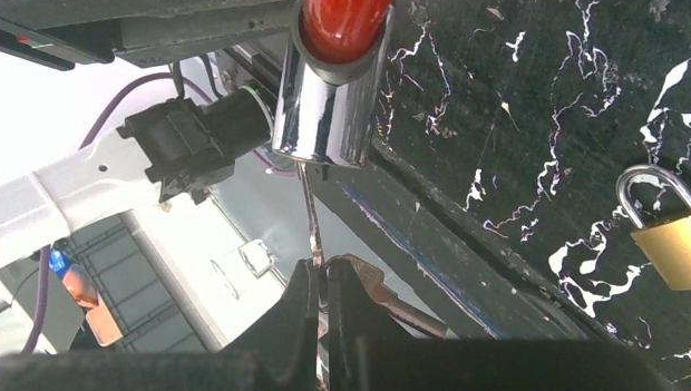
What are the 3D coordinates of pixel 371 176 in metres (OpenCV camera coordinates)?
(0.022, -0.016, 0.422)

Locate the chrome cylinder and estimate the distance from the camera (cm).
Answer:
(323, 117), 10.9 cm

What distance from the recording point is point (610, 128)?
0.698ft

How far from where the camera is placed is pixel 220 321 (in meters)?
2.358

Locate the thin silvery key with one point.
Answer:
(311,221)

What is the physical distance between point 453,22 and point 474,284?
20.7cm

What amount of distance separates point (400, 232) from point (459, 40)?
0.208m

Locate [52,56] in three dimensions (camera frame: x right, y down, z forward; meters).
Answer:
(-0.081, -0.038, 0.131)

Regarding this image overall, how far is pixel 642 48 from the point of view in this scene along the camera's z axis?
0.185 m

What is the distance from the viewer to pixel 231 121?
47.3cm

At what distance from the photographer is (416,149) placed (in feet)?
1.115

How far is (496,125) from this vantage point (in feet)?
0.872

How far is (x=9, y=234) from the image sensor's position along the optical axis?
0.359m

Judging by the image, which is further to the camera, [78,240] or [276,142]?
[78,240]

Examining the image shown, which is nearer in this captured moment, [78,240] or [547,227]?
[547,227]

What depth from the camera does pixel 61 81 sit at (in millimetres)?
667

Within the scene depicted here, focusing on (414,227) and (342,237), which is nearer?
(414,227)

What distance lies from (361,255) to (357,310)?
1.415 feet

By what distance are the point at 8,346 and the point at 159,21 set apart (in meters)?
3.350
